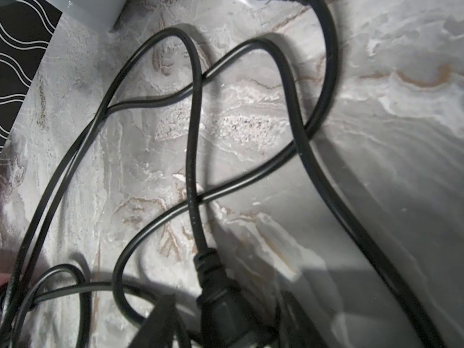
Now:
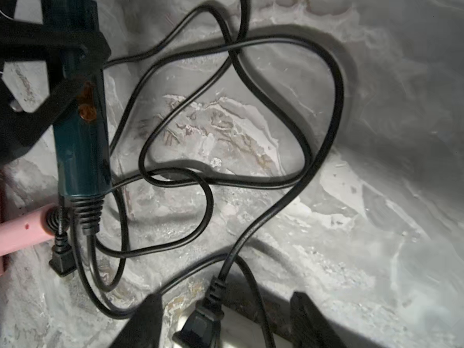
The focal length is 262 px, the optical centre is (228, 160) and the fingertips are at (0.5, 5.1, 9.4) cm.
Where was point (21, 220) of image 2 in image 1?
out of view
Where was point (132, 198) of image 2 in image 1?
[100, 313]
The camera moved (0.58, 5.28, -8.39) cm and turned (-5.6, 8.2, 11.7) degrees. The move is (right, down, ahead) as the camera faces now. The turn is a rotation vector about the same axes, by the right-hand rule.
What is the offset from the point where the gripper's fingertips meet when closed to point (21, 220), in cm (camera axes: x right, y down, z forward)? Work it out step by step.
In image 1: out of view, so can't triangulate
Estimated depth ≈ 25.9 cm
Right of the camera ≈ -20.4 cm
Down from the camera ≈ 5.6 cm
Offset = (right, down, depth) - fingertips = (-20.4, 5.6, 25.9) - (0.5, 5.1, 9.4) = (-20.9, 0.5, 16.5) cm
Between the fingers? no
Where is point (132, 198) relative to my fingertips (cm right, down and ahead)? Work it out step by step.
In image 1: (100, 313)
Lens distortion: small
With the camera's turn undone = (100, 313) rotated by (5.6, -8.2, -11.7) degrees = (92, 317)
Shift in y = 317 - 198 = 119 px
Pixels from centre = 317 - 160 = 157 px
Depth = (focal length * move down - pixels from centre * move ahead) / shift = (262 * 5.28 - 157 * (-8.39)) / 119 = (1383.36 - (-1317.23)) / 119 = 2700.59 / 119 = 22.7 cm
Right of the camera ≈ -8.3 cm
Down from the camera ≈ 3.1 cm
Offset = (right, down, depth) - fingertips = (-8.3, 3.1, 22.7) - (0.5, 5.1, 9.4) = (-8.8, -2.0, 13.3) cm
Between the fingers? no
